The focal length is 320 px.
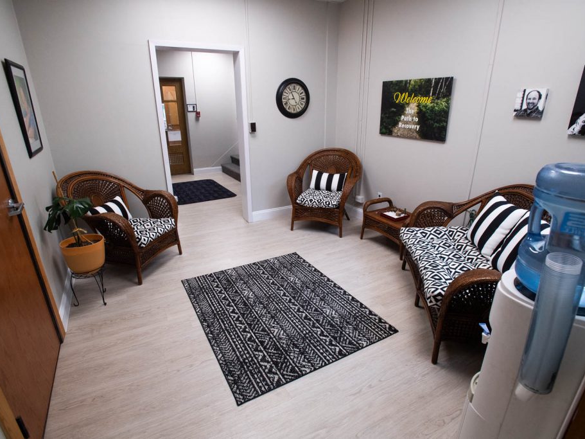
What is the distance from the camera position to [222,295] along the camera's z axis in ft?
8.64

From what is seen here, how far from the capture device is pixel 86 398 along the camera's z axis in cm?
172

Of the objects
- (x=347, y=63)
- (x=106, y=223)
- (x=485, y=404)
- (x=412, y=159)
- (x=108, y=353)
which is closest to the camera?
(x=485, y=404)

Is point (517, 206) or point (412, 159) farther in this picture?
point (412, 159)

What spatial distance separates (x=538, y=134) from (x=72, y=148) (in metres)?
4.04

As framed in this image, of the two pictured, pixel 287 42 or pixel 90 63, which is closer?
pixel 90 63

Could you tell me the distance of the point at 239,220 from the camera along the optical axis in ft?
14.2

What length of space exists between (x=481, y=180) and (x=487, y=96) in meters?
0.70

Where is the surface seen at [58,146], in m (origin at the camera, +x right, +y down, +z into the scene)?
(-2.25, -0.70, 3.06)

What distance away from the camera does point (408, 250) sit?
2552 millimetres

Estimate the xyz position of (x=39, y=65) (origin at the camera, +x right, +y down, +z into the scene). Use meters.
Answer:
(-2.26, -1.37, 2.85)

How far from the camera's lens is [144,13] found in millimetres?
3095

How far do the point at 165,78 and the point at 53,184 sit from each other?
13.9 feet

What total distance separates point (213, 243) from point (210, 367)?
1.85 metres

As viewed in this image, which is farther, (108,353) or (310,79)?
(310,79)

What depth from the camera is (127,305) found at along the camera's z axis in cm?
251

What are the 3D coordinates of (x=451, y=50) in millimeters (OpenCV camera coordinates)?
(1425, -1516, 2845)

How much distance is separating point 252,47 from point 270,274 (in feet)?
8.56

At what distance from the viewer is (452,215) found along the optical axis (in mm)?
2800

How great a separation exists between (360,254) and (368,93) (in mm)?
1934

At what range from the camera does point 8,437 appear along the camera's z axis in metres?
1.15

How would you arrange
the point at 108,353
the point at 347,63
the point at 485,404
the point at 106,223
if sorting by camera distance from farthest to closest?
1. the point at 347,63
2. the point at 106,223
3. the point at 108,353
4. the point at 485,404

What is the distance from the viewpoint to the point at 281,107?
13.1ft
